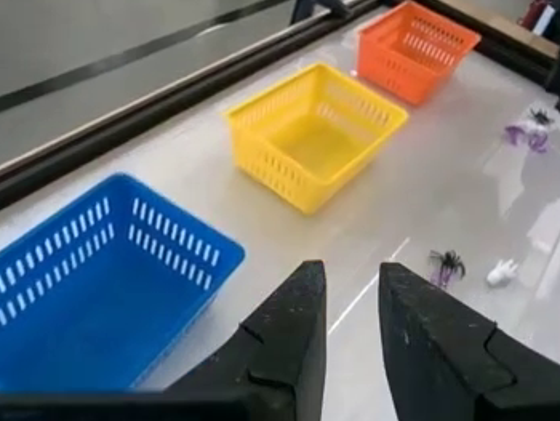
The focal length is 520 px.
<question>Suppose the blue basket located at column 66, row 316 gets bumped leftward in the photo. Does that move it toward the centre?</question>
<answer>no</answer>
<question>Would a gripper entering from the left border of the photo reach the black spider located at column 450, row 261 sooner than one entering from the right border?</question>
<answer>no</answer>
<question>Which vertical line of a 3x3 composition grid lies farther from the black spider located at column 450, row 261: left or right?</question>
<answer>left</answer>
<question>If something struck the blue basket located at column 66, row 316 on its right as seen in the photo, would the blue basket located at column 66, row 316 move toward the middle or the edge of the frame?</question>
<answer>the edge</answer>
